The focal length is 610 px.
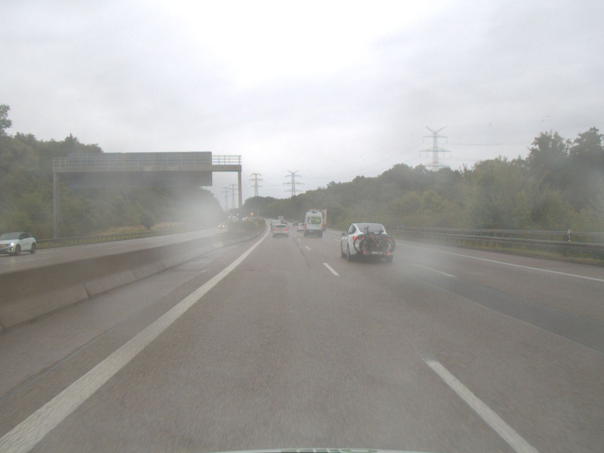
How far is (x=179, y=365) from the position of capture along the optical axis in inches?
263

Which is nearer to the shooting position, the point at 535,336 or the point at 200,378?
the point at 200,378

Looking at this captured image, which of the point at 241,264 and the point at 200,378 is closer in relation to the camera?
the point at 200,378

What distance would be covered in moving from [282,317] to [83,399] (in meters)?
5.22

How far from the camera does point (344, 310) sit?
36.6 feet

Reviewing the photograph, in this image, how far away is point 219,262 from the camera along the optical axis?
81.9ft

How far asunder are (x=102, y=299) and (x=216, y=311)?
10.8 ft

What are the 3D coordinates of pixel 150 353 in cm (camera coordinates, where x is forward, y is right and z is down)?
(738, -183, 147)

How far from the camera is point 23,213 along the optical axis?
79.0 metres

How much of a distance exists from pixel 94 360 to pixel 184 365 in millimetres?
1050

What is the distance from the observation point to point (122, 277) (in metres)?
15.3

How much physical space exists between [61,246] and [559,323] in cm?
5791

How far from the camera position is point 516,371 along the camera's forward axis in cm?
643

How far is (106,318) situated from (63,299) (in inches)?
67.8

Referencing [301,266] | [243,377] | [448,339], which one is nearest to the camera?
[243,377]

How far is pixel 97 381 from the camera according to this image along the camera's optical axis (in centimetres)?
602

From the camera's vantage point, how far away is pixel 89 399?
5356mm

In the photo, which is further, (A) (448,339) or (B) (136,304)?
(B) (136,304)

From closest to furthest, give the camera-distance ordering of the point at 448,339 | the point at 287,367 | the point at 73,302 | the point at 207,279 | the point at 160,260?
the point at 287,367 → the point at 448,339 → the point at 73,302 → the point at 207,279 → the point at 160,260

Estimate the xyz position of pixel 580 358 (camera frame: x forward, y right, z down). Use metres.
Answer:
(7.09, 3.23, 1.46)

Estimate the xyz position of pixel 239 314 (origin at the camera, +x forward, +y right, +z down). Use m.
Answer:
(10.39, -1.06, 1.43)

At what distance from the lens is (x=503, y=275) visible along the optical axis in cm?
1888

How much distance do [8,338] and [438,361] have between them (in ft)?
18.9
